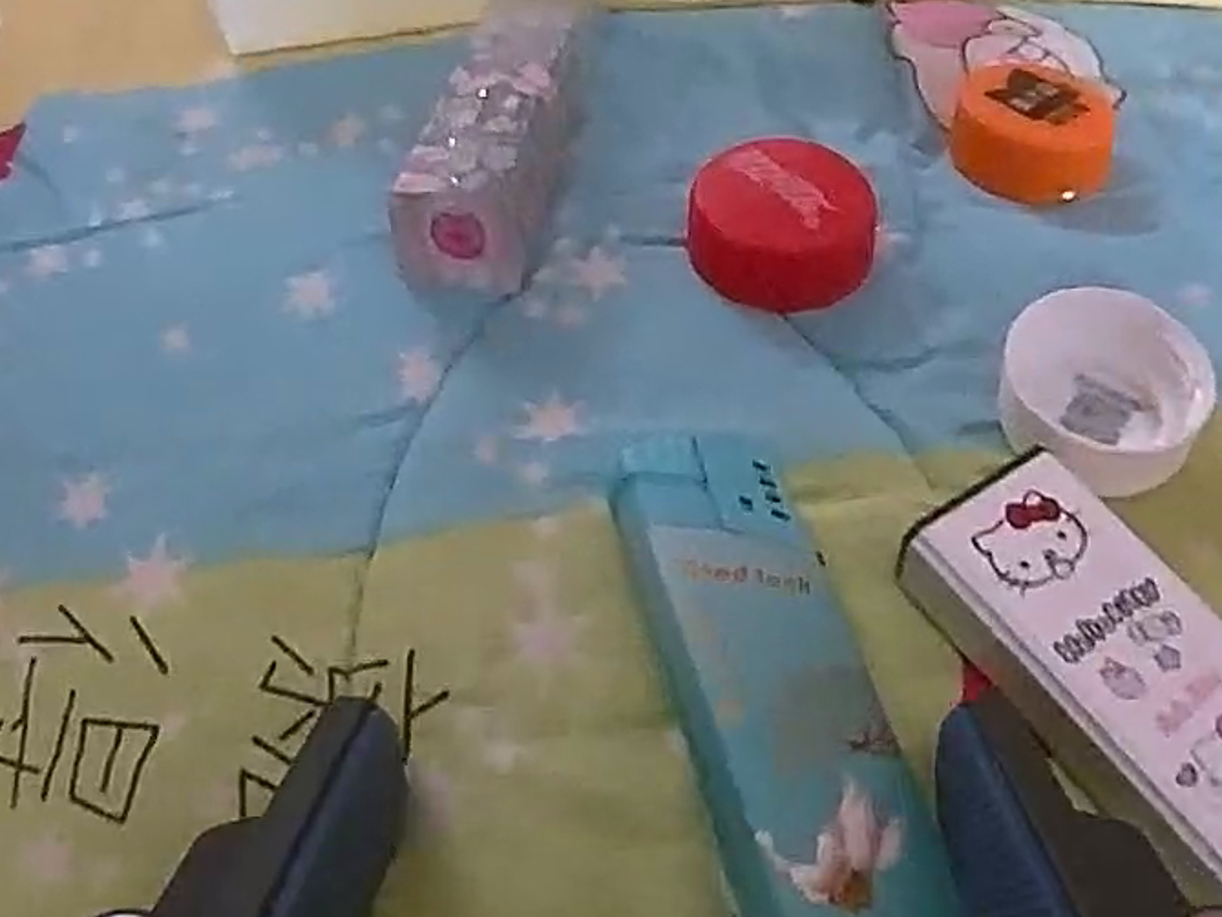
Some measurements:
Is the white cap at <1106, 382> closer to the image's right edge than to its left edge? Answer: yes
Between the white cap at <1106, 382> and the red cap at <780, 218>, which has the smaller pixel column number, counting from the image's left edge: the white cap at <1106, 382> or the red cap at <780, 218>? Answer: the red cap
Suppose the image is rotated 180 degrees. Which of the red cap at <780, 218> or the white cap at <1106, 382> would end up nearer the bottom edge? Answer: the red cap
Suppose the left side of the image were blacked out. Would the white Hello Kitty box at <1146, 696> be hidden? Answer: no
